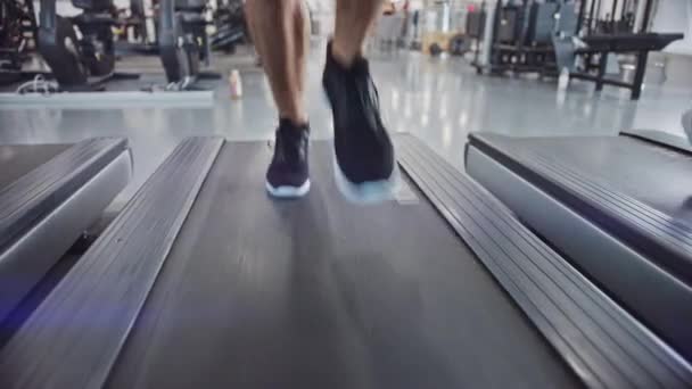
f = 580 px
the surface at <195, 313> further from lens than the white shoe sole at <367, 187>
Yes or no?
no
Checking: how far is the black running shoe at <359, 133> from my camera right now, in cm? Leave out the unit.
96.8
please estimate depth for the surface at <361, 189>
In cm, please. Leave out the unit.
100.5
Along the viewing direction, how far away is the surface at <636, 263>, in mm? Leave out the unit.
972
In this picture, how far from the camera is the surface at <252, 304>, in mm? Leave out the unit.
851
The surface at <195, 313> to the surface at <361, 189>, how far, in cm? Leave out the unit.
35.1
